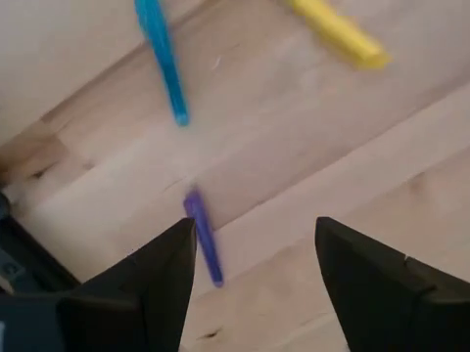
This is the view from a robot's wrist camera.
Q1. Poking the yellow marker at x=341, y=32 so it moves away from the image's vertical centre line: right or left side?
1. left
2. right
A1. 1

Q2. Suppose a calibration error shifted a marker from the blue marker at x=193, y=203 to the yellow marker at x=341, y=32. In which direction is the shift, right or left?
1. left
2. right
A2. 2

